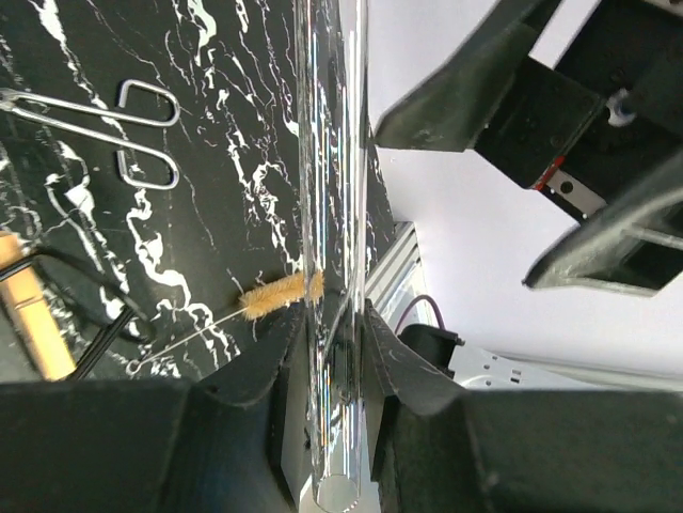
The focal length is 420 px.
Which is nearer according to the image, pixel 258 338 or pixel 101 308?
pixel 101 308

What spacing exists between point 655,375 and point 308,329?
79.7 centimetres

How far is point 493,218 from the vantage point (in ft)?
2.199

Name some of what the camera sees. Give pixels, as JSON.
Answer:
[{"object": "clear glass tube", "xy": [333, 160]}]

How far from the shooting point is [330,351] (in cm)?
12.4

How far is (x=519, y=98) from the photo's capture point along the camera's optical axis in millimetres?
198

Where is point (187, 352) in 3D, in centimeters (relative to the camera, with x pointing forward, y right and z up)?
(34.1, -12.8, -7.5)

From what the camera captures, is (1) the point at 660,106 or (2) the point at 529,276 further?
(1) the point at 660,106

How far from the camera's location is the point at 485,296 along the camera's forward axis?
2.484 ft

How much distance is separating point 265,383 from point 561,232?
2.167 feet

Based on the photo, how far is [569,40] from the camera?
1.637ft

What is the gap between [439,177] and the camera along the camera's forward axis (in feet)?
2.213

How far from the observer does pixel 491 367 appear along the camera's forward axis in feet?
1.409

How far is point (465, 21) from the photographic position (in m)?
0.536

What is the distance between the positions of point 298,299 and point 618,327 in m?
0.555

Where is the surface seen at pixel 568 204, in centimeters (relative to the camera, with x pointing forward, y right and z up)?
(19.8, 10.8, 2.7)

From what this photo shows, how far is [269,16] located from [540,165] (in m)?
0.344

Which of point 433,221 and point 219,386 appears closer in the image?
point 219,386
